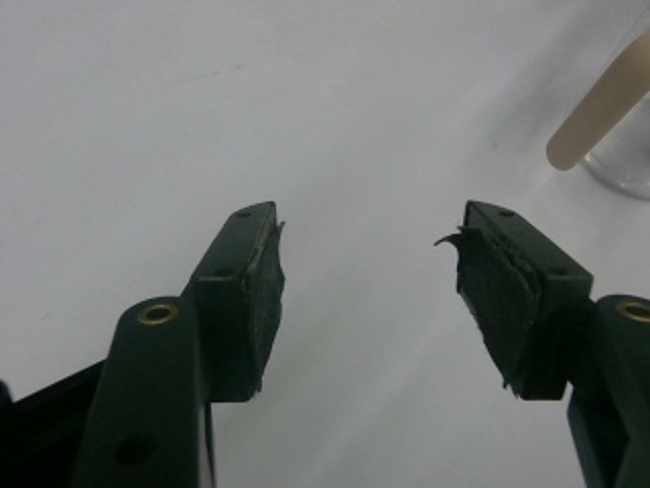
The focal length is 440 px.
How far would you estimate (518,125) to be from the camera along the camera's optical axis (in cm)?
24.4

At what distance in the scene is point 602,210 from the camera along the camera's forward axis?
0.223m

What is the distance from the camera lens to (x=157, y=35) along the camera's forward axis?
26.7 cm

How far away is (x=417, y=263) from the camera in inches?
8.27

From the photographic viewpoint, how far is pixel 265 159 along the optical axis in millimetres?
232

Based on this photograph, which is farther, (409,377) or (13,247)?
(13,247)

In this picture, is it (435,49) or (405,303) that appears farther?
(435,49)

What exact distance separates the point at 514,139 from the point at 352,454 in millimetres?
182

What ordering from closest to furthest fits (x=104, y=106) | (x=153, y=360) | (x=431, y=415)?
(x=153, y=360), (x=431, y=415), (x=104, y=106)

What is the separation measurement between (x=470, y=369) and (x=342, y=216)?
3.63 inches

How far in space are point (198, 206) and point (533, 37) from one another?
0.229 metres

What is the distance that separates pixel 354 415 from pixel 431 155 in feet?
0.450

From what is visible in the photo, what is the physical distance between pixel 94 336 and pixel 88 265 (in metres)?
0.034

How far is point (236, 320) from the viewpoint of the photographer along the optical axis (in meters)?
0.077

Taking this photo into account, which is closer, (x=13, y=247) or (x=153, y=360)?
(x=153, y=360)

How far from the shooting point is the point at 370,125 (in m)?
0.242

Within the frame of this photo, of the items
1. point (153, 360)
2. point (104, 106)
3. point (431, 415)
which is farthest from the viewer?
point (104, 106)

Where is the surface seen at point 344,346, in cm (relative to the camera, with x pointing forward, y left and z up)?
(19.4, -0.9, -4.5)

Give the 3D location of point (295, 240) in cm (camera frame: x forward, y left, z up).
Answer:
(21.4, 1.4, 0.1)

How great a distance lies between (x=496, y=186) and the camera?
0.228 metres

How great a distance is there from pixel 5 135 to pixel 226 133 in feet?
0.381

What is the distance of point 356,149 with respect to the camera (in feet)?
0.773

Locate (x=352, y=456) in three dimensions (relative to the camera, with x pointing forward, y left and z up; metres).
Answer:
(0.177, -0.011, -0.086)
